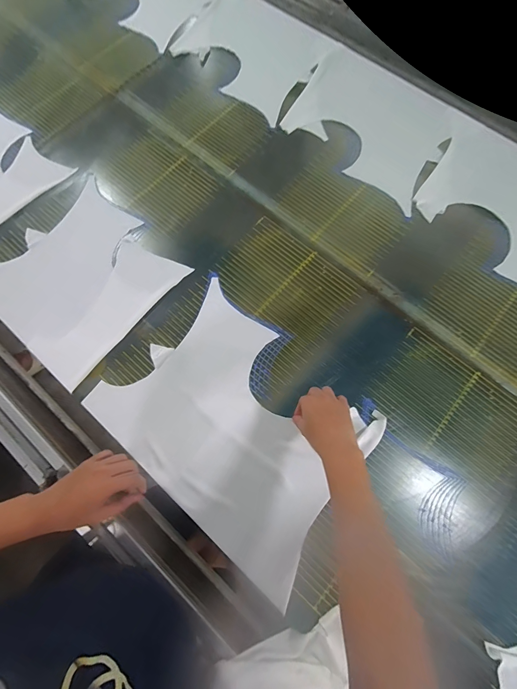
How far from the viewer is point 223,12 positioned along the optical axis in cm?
90.1

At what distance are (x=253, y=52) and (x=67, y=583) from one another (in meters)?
1.234

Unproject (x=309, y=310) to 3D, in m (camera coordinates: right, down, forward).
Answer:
(0.104, -0.070, 0.639)

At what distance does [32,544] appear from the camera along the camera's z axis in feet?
1.520

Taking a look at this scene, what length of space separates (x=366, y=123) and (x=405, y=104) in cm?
12.5

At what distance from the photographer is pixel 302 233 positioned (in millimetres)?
697

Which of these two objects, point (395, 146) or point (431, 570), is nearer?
point (431, 570)

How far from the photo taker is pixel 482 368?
608 mm

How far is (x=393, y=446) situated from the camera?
56.4 centimetres

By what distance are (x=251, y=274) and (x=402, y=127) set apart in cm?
55.1

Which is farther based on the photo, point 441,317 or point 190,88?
point 190,88

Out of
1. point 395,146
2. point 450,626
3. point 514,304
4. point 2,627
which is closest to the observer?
point 2,627

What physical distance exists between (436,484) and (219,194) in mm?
730

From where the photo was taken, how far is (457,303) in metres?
0.648

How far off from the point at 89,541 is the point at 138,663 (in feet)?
0.577

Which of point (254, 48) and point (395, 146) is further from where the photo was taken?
point (254, 48)

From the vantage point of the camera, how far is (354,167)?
2.452ft

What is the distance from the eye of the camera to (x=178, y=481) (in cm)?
53.6

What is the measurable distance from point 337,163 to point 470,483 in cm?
72.4

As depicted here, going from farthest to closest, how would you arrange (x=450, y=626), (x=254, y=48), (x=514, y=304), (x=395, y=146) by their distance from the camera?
(x=254, y=48) → (x=395, y=146) → (x=514, y=304) → (x=450, y=626)

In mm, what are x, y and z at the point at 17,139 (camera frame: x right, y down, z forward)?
(-575, -488, 753)

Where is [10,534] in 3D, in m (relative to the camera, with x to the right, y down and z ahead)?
(-0.305, 0.234, 0.389)

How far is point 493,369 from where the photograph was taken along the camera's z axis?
608 mm
